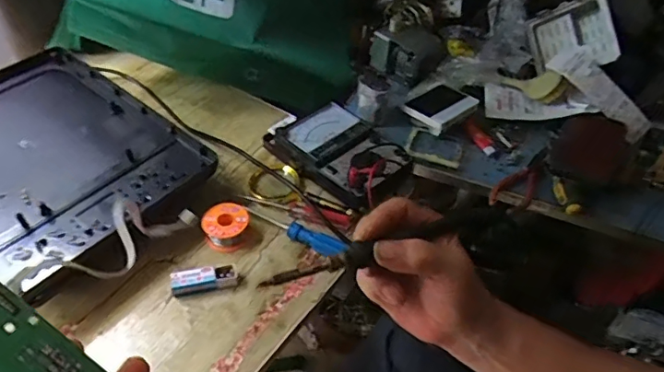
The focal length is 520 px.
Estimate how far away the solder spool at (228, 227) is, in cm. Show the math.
Endpoints: (200, 221), (250, 221)
Physical span: about 6.1 cm
Apparent span = 250 - 200 = 50 px
Depth = focal length * physical span / apparent span = 520 * 6.1 / 50 = 63.4 cm
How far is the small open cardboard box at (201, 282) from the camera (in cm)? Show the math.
Endpoints: (170, 285), (238, 273)
Physical span: about 7.8 cm
Apparent span = sqrt((238 - 170)^2 + (285 - 273)^2) = 69 px
Depth = focal length * physical span / apparent span = 520 * 7.8 / 69 = 58.8 cm
